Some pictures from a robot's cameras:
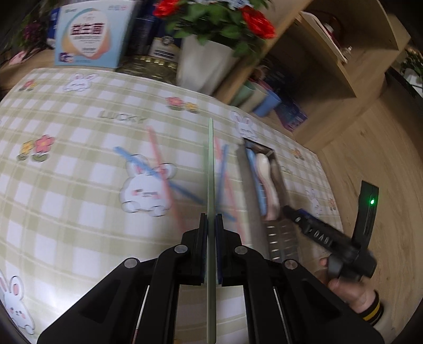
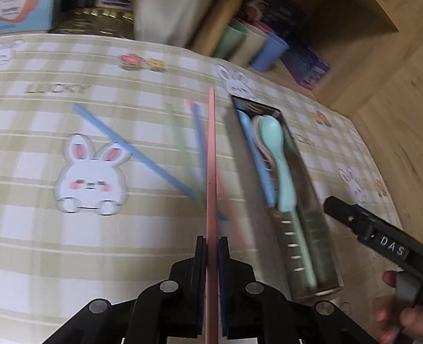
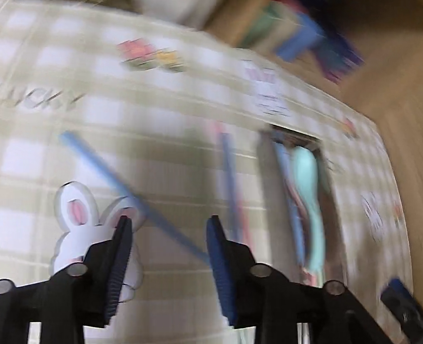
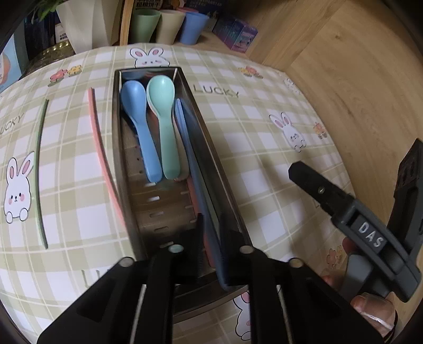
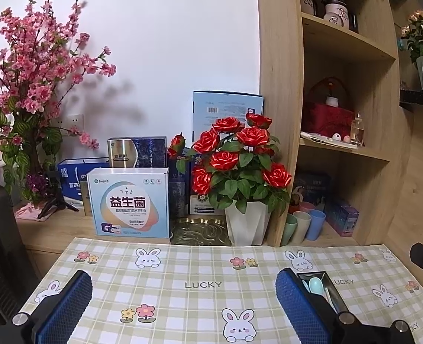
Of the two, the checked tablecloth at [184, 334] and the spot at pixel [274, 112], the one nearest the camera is the checked tablecloth at [184, 334].
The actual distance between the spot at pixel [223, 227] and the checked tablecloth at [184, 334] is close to 51.1 centimetres.
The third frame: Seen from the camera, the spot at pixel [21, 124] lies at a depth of 17.4 centimetres.
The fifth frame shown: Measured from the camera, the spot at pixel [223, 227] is 85.6 centimetres away.
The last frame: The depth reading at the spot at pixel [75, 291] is 7.8 centimetres.
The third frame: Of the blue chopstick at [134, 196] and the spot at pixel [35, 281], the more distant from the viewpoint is the blue chopstick at [134, 196].
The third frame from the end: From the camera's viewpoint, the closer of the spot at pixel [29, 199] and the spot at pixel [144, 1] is the spot at pixel [29, 199].
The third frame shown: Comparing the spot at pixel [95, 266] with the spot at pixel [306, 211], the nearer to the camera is the spot at pixel [95, 266].
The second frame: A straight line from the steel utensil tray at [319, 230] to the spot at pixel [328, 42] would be 65.4 centimetres long.
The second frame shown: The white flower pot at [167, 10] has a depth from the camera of 33.8 centimetres.
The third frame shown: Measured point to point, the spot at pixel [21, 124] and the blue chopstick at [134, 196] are 12.1 centimetres apart.
